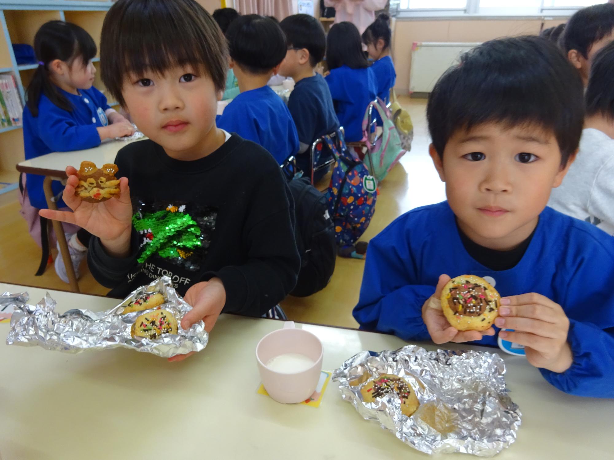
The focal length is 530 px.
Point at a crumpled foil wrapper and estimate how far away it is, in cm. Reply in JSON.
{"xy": [103, 326], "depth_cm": 58.8}
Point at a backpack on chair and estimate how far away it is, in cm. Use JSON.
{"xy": [311, 234], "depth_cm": 128.3}
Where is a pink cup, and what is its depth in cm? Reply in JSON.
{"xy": [289, 381], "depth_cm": 52.8}
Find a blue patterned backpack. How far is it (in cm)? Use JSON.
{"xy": [350, 193], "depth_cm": 169.3}
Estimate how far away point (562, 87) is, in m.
0.572
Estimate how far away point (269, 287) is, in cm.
71.9
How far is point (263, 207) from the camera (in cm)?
76.3
